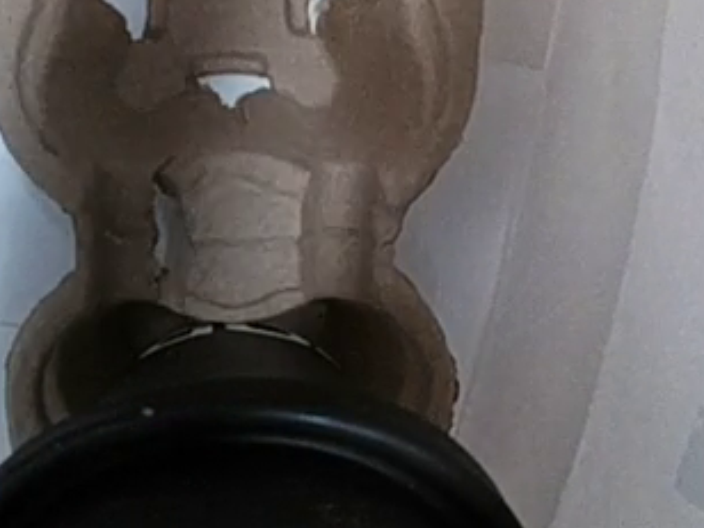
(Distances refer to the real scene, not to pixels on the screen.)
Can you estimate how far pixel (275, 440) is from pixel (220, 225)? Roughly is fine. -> ~7 cm
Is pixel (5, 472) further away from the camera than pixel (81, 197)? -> No
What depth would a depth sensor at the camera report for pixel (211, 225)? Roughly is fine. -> ~14 cm
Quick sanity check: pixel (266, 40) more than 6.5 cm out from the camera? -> Yes
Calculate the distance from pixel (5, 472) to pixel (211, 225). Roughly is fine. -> ~7 cm
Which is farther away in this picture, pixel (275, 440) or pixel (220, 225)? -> Pixel (220, 225)
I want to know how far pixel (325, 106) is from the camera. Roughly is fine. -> ~14 cm
